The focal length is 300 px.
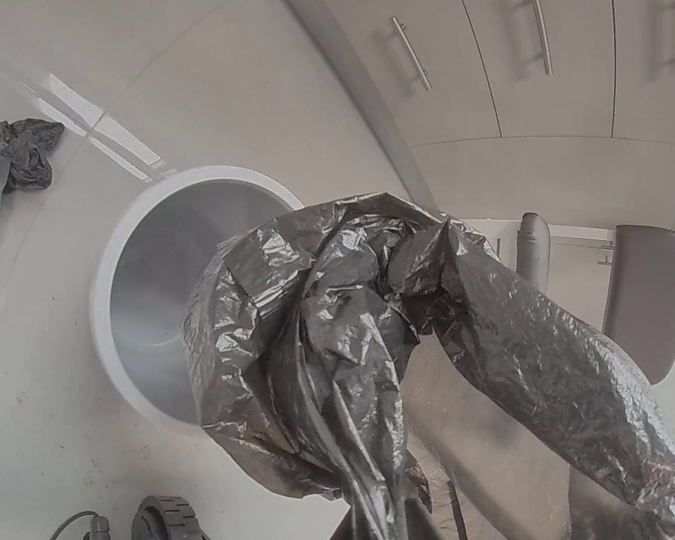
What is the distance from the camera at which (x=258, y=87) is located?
1.737 feet

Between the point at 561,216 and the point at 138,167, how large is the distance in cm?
89.1

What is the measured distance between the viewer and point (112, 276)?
178mm

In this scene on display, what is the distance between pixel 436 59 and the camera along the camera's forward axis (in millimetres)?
499

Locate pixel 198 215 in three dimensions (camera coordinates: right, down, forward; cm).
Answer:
(-16.0, -6.6, 34.5)

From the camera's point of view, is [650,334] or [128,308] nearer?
[128,308]

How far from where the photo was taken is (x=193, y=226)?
386mm

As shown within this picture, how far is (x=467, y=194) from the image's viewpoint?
77.7 cm

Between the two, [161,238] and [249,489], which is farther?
[249,489]

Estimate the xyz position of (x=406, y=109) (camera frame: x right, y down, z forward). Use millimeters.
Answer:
(140, -355, 631)

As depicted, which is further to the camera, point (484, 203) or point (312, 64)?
point (484, 203)

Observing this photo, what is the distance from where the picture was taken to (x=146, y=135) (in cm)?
39.7

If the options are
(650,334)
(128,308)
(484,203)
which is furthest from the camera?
(484,203)

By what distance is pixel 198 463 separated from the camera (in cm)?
45.2

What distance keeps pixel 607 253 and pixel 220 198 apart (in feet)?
3.059

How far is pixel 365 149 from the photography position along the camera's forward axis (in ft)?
2.556

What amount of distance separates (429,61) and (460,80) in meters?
0.066

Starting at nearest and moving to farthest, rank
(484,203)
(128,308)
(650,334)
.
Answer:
1. (128,308)
2. (650,334)
3. (484,203)

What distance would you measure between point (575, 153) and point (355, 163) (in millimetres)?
497

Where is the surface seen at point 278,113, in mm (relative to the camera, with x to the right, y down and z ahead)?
(-117, -300, 568)

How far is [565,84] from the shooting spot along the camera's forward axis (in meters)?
0.406

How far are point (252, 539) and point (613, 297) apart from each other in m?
1.010

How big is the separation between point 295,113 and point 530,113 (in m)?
0.454
